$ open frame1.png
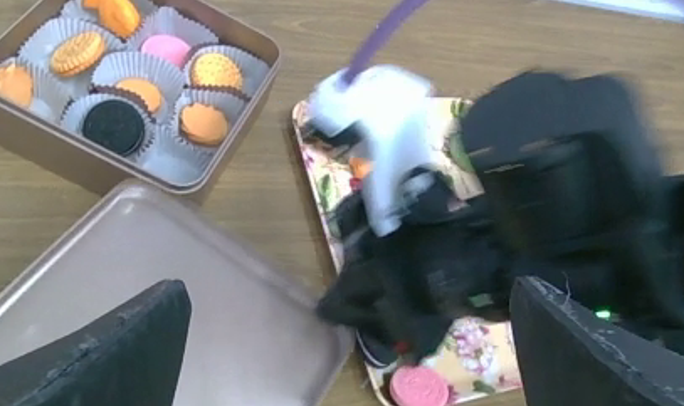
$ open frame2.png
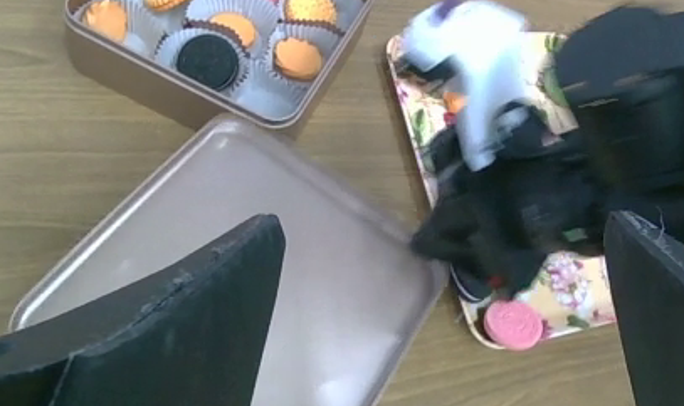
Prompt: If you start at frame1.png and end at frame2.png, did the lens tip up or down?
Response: down

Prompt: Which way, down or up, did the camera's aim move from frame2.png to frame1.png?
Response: up

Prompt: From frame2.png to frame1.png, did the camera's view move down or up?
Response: up

